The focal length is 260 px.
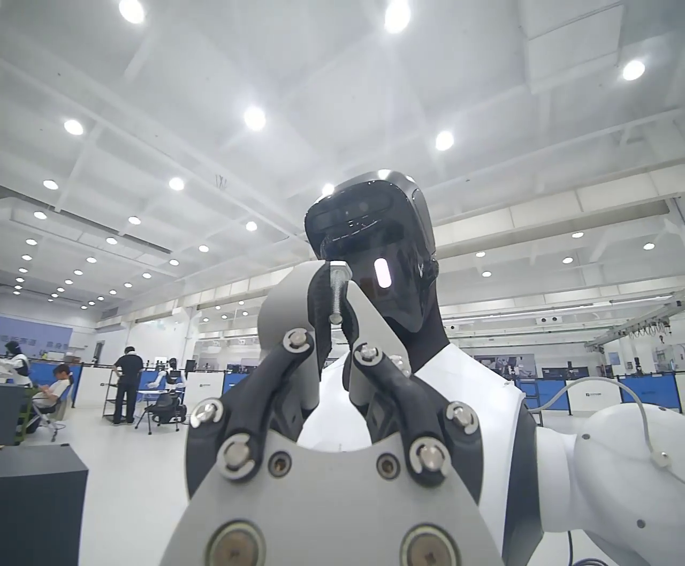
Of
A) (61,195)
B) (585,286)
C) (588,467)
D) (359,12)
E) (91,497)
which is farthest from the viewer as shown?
(585,286)

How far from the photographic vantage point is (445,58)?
2.210 m

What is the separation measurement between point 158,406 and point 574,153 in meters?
7.539

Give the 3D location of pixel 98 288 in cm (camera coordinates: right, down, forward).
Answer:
(-586.2, 5.4, 607.2)

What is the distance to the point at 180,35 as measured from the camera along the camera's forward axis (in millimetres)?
1928

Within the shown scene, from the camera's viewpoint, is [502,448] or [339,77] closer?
[502,448]

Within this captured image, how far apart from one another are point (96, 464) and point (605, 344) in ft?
28.462

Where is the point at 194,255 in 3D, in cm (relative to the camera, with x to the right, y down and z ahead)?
(-295.3, -64.6, 535.6)

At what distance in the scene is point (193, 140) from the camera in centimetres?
284.2

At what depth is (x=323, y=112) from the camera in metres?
2.663

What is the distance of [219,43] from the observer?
2.019 metres

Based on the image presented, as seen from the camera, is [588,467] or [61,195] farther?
[61,195]

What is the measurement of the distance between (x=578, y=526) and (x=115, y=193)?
501.4cm

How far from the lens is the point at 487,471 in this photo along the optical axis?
20.1cm

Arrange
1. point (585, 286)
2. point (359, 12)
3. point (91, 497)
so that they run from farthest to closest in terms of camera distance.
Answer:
point (585, 286) → point (91, 497) → point (359, 12)

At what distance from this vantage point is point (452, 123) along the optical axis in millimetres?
2770

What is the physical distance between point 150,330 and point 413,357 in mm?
7175

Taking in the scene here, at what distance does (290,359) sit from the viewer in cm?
8.6

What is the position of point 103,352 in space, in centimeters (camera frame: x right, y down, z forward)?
(-532.6, 152.2, 563.3)

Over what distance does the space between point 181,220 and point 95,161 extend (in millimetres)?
1381

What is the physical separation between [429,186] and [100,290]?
7.753 m

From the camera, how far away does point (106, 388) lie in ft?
16.755

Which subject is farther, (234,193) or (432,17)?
(234,193)
